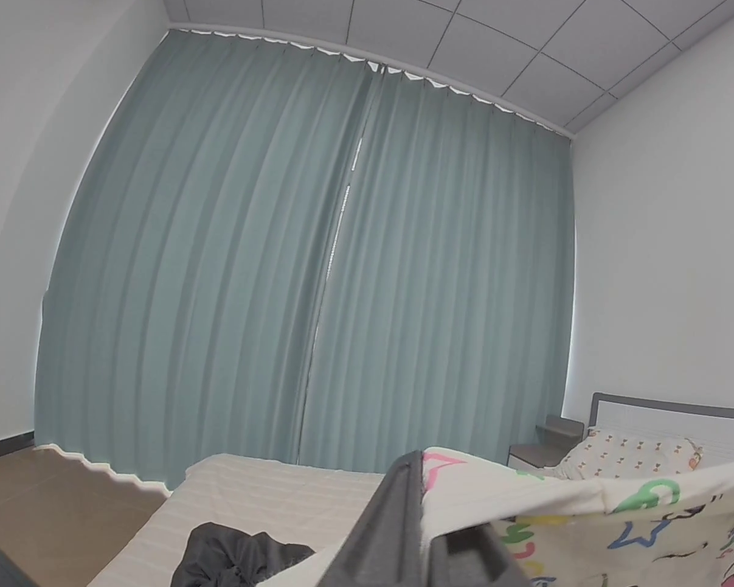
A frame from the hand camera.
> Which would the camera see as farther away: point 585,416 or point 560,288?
point 560,288
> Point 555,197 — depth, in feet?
about 6.7 ft
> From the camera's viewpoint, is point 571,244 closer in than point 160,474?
no
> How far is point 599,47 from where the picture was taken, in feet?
about 4.3 ft
